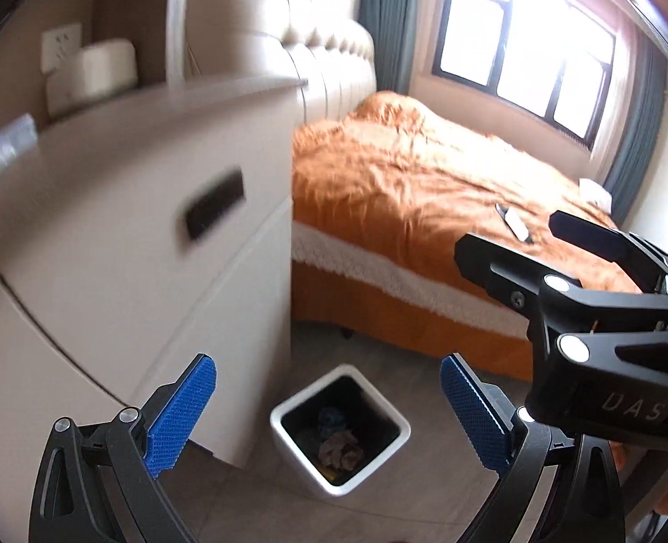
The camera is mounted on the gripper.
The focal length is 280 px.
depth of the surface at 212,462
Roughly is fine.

about 22 inches

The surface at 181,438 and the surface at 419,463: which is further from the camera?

the surface at 419,463

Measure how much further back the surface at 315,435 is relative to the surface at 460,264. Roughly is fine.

about 20 inches

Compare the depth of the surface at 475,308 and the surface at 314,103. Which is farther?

the surface at 314,103

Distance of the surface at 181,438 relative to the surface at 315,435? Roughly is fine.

about 26 inches

